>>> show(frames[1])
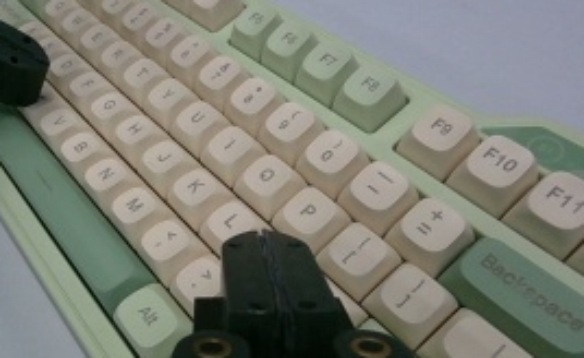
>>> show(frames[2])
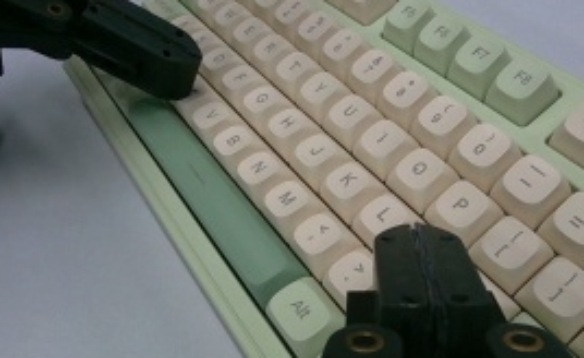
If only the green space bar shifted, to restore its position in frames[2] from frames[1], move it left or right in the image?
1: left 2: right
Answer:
2
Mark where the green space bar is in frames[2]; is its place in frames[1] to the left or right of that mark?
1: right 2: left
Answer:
2
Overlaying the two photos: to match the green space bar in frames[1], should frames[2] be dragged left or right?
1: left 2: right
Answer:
1
